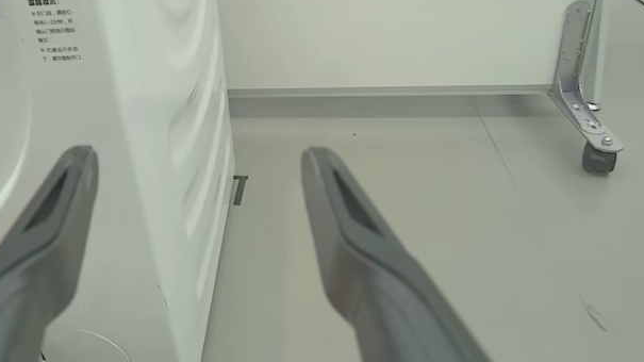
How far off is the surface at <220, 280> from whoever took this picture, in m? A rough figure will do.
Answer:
Around 0.78 m.
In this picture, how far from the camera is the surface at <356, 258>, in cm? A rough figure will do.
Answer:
I'd say 9 cm.
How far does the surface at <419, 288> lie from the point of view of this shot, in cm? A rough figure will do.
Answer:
The surface at <419, 288> sits about 9 cm away.
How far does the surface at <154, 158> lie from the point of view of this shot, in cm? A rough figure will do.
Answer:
I'd estimate 45 cm.
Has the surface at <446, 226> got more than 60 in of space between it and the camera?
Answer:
No.
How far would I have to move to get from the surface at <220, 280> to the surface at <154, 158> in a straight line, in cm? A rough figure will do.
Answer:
The distance is about 38 cm.
